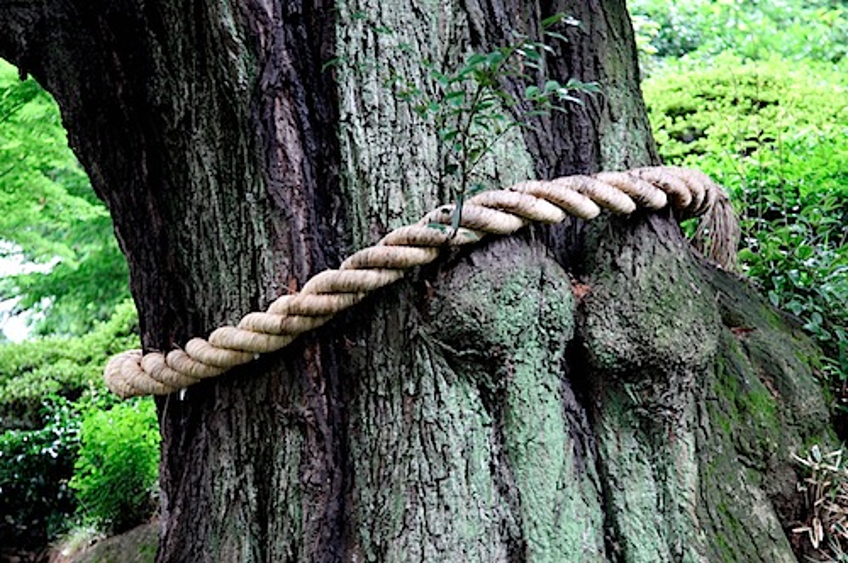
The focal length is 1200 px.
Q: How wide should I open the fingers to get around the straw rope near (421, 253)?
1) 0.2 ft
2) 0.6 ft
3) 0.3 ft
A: 3
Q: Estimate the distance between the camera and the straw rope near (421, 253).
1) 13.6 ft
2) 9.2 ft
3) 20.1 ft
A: 2
